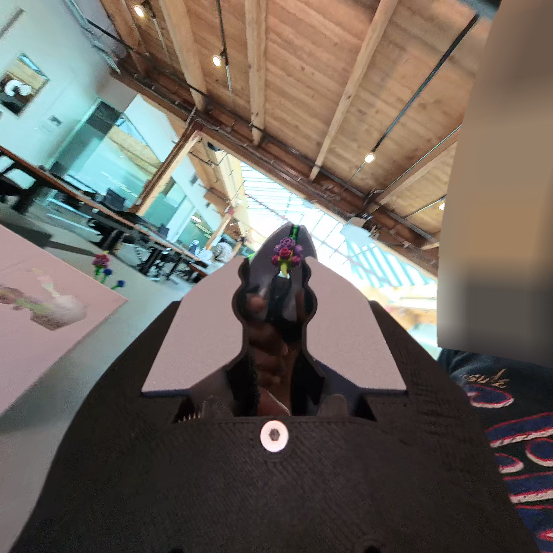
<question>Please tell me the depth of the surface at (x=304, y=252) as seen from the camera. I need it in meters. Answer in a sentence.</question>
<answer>From the viewpoint of this photo, the surface at (x=304, y=252) is 0.17 m away.</answer>
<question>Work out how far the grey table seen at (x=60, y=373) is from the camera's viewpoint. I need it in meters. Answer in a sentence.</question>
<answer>The grey table seen at (x=60, y=373) has a depth from the camera of 0.19 m.</answer>
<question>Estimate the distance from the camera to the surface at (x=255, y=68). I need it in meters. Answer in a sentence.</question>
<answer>In this image, the depth of the surface at (x=255, y=68) is roughly 2.90 m.</answer>
